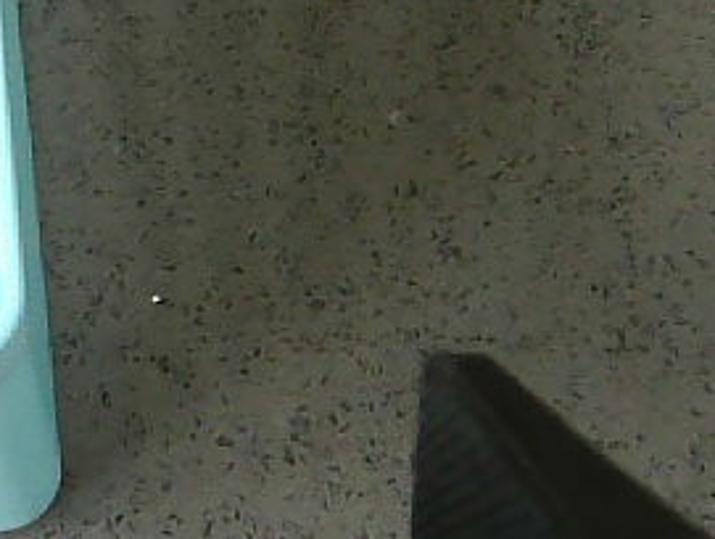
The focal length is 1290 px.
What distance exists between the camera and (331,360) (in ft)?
1.096

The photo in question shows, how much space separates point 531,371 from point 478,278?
0.092 feet

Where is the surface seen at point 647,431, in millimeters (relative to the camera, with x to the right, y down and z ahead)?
(68, 38, 328)

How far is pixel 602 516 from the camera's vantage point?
92 mm

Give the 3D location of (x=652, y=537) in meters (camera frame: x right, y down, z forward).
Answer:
(0.019, 0.017, 0.090)

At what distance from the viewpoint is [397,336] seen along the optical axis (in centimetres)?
33.8

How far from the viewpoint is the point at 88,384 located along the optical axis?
0.329m

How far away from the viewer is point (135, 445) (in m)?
0.321

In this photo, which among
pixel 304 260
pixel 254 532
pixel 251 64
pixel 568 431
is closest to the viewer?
pixel 568 431

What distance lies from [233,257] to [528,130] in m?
0.091

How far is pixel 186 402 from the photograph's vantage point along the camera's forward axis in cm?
32.7

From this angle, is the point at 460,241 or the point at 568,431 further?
the point at 460,241

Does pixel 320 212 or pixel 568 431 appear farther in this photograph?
pixel 320 212

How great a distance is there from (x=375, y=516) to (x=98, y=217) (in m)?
0.110

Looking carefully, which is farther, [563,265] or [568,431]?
[563,265]

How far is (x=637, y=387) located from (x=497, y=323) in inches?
1.42

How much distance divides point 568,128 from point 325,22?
7.8 cm

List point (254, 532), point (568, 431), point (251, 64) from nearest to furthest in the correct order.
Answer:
1. point (568, 431)
2. point (254, 532)
3. point (251, 64)

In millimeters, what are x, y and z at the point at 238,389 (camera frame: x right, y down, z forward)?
(-30, 30, 329)

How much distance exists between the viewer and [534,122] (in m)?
0.371

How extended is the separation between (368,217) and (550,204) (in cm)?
4.9

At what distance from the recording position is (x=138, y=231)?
351 millimetres

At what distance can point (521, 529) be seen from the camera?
96 mm
